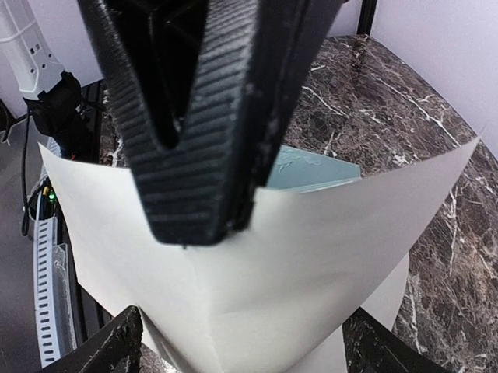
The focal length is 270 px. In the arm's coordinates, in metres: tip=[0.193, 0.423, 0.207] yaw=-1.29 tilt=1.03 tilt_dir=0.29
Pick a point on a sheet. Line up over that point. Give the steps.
Sheet: at (247, 303)
Where the gripper would land: (242, 322)
Offset right in the image ≈ 0.003 m
Offset up in the image ≈ -0.001 m
Image right, in the arm's axes = (cos(yaw), sin(yaw)) = (cos(-1.29), sin(-1.29)) = (0.277, -0.961)
Image up, in the arm's axes = (-sin(yaw), cos(yaw)) = (0.961, 0.277)
Move = offset right × image right + offset up × image up = 0.003 × (0.277, -0.961) + (-0.001) × (0.961, 0.277) = (0.000, -0.003) m
Goal = tip + move = (0.193, 0.423) + (0.000, -0.003) = (0.193, 0.420) m
Distance to move = √(0.000² + (-0.003)²) = 0.003 m
Lined up to begin with (within 0.02 m)? 0.003 < 0.02, so yes
